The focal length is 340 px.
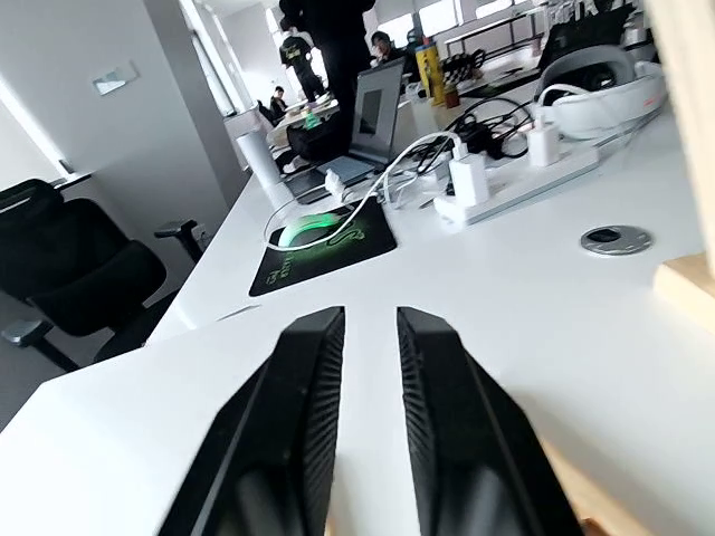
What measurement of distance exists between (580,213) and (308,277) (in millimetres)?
355

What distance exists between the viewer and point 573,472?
0.170 m

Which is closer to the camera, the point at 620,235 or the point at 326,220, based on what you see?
the point at 620,235

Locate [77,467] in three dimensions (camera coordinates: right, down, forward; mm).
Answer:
(-271, 164, 316)

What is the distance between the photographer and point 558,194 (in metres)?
0.450

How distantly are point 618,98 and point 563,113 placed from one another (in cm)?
7.4

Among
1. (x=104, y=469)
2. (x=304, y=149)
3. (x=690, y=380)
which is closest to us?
(x=690, y=380)

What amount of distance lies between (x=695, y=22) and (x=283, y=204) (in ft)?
2.731

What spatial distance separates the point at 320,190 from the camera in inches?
34.02

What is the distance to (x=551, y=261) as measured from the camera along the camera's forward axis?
1.118ft

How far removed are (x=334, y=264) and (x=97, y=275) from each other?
49.92 inches

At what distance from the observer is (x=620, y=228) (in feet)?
1.123

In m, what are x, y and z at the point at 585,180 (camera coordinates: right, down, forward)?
(0.297, -0.153, 0.458)

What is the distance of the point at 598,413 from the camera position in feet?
0.674

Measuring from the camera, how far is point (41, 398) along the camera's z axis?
0.441 metres

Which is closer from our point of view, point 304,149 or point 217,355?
point 217,355

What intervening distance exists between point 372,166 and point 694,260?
0.717m

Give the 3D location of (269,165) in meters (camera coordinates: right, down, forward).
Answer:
(-0.318, -0.425, 1.124)

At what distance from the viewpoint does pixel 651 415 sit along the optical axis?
0.194 meters

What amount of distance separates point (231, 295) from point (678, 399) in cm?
52.3

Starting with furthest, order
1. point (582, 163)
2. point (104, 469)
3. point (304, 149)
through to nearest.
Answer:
point (304, 149)
point (582, 163)
point (104, 469)

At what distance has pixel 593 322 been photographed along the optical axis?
26.0cm
